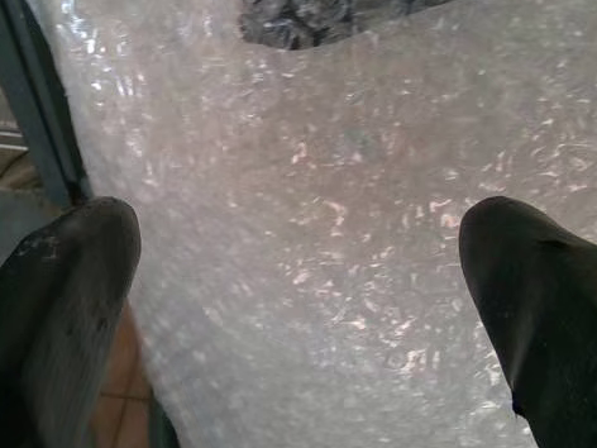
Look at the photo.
What's the camera's distance to the spot at pixel (388, 72)?
Answer:
12.2 cm
Which is nearer to us in this shot, the spot at pixel (505, 208) or the spot at pixel (435, 190)?
Answer:
the spot at pixel (505, 208)
depth of the spot at pixel (587, 392)
Answer:
6.8 cm
Say which is nearer to the lens: the spot at pixel (175, 205) or the spot at pixel (480, 204).
Answer:
the spot at pixel (480, 204)
Distance, the spot at pixel (435, 190) to the spot at pixel (480, 204)?
Answer:
3.5 cm
